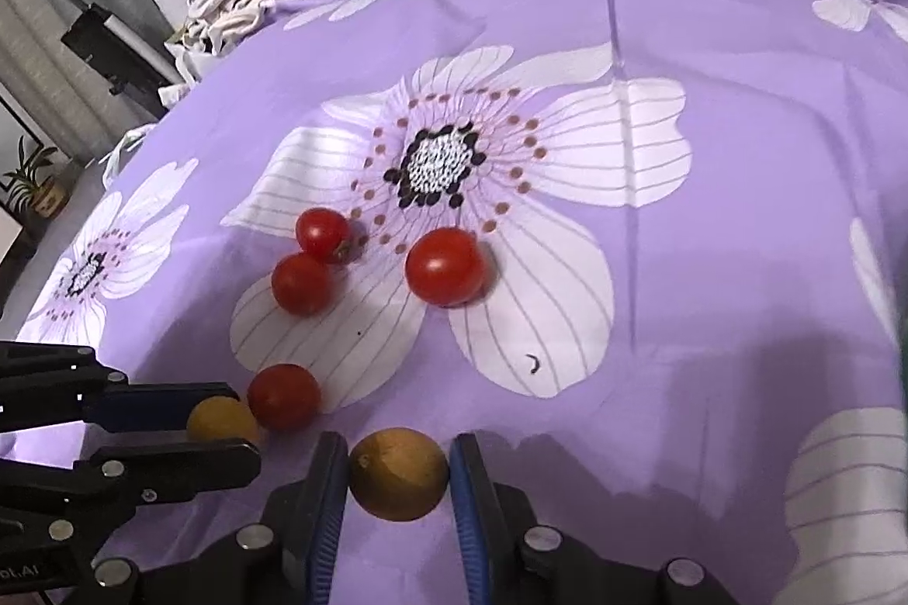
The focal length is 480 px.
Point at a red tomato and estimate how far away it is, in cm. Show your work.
Position in the image: (445, 267)
Edge pixels: (408, 283), (481, 252)
Size in pixels = sqrt((481 - 408)^2 + (283 - 252)^2) = 79 px
Actual size ≈ 3.1 cm
Distance = focal length * actual size / size in pixels = 480 * 3.1 / 79 = 18.8 cm
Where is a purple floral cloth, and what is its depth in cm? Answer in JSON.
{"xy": [695, 172], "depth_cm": 15.9}
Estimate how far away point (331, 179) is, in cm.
25.4
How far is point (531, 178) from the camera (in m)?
0.200
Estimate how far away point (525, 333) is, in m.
0.170
